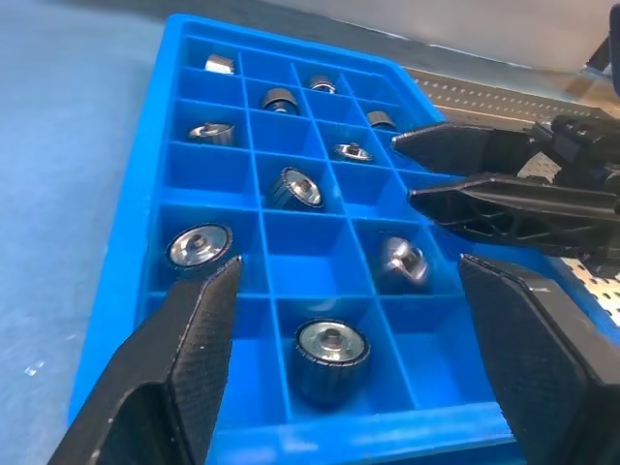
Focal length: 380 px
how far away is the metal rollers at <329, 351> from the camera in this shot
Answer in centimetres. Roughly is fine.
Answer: 16 cm or so.
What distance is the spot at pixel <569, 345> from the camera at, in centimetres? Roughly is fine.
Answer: Roughly 6 cm from the viewpoint.
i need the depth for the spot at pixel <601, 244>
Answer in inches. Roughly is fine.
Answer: About 6 in from the camera.
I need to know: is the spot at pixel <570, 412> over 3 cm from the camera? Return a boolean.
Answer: True
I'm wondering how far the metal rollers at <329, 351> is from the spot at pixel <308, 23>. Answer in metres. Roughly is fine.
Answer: Roughly 0.61 m in a straight line.
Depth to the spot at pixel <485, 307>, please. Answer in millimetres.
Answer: About 88 mm.
